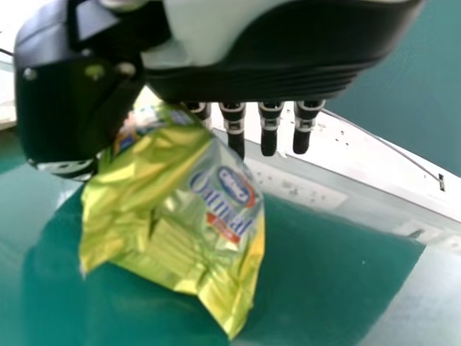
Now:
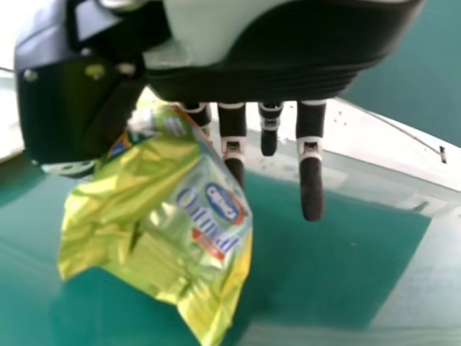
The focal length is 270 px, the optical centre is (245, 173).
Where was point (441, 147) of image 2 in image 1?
[440, 175]
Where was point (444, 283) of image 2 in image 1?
[436, 313]
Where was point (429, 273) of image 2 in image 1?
[422, 302]
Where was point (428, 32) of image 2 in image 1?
[437, 59]
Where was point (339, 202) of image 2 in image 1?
[335, 222]
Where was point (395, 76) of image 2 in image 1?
[400, 100]
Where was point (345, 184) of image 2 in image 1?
[342, 205]
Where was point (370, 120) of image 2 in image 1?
[372, 142]
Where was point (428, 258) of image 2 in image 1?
[422, 286]
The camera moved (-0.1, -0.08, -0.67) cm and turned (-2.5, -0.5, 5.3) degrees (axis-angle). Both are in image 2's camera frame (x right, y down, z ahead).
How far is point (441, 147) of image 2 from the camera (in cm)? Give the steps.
Match in image 1: (440, 175)
Lens distortion: too large to triangulate
Depth by eye ≈ 57.2 cm
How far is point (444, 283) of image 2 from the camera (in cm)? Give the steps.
Match in image 1: (436, 313)
Lens distortion: too large to triangulate
Depth by eye ≈ 15.2 cm
